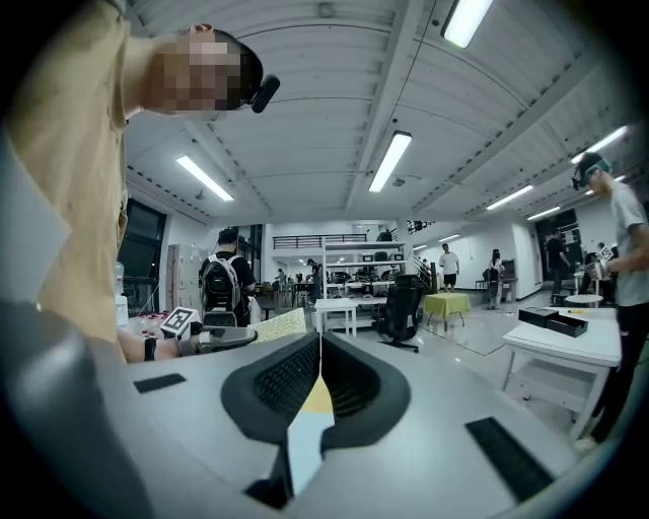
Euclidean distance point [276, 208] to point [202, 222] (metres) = 2.27
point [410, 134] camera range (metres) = 1.25
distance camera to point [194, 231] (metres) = 3.43
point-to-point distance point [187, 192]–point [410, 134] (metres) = 4.15
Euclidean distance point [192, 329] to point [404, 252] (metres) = 4.02
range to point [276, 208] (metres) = 3.82
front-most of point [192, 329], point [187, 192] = point [192, 329]
